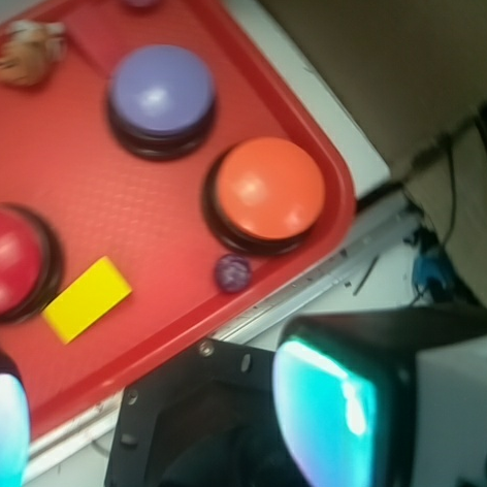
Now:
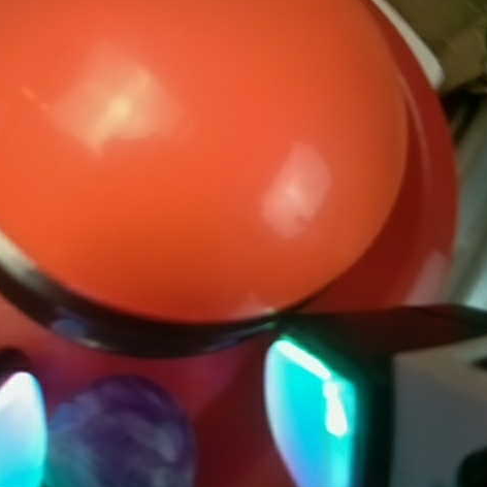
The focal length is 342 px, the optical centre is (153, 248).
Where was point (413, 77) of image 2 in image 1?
[344, 189]
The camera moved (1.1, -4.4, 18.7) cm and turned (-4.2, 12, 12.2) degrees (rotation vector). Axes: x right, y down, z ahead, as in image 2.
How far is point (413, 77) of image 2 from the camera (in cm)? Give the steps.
Match in image 1: (344, 189)
Lens distortion: too large to triangulate
Depth by eye ≈ 7.4 cm
